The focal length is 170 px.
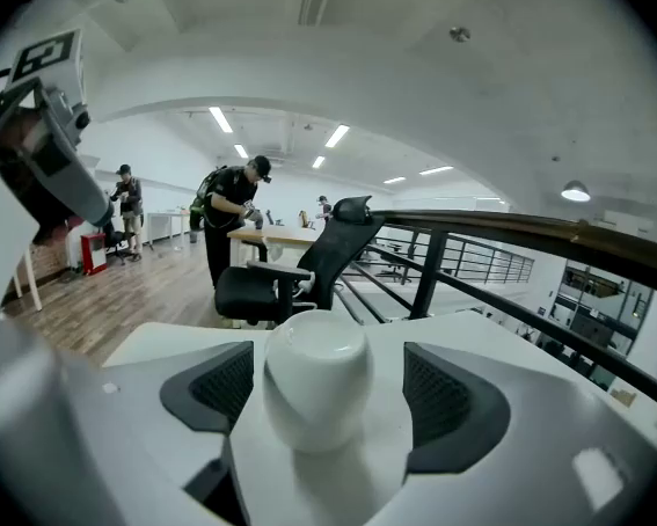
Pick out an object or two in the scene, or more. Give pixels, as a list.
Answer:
- white cup [319, 372]

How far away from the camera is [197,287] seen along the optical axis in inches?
70.89

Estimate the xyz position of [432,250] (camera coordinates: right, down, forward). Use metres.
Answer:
(0.393, -0.045, 0.602)

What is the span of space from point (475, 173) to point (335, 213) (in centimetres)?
297.7

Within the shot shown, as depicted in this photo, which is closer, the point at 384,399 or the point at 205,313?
the point at 384,399

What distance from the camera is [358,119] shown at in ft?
5.570

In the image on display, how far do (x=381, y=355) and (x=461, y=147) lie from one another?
3.314m

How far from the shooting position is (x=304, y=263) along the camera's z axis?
1.121 meters

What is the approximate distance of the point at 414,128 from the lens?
5.993ft

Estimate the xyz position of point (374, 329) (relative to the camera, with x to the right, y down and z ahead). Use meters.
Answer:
(0.067, 0.096, 0.239)

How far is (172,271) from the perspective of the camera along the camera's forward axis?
2.040 m

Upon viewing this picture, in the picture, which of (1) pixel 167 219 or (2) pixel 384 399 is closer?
(2) pixel 384 399

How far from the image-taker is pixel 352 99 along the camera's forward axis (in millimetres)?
1567

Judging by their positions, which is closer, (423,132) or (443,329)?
(443,329)

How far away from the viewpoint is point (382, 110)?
1.676 meters

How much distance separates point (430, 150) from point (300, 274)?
2.670 metres

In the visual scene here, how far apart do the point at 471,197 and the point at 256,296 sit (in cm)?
582.8

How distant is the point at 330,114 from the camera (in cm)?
164.0
